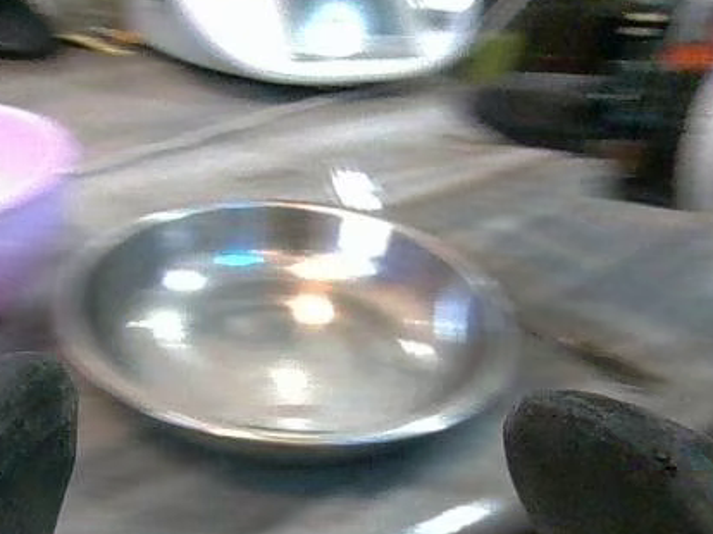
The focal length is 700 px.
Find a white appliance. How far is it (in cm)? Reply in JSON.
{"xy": [321, 16], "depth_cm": 53.1}
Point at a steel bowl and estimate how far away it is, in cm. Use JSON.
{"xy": [293, 329], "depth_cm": 26.5}
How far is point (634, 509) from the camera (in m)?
0.08
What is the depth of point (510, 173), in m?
0.43
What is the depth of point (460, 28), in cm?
57.5
